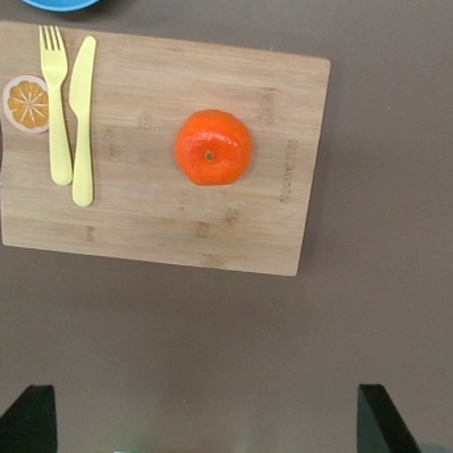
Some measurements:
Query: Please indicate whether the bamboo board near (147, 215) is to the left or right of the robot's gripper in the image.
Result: left
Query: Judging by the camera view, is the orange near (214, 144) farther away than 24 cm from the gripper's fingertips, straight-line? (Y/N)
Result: Y
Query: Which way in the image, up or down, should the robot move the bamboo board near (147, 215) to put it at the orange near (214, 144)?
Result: up
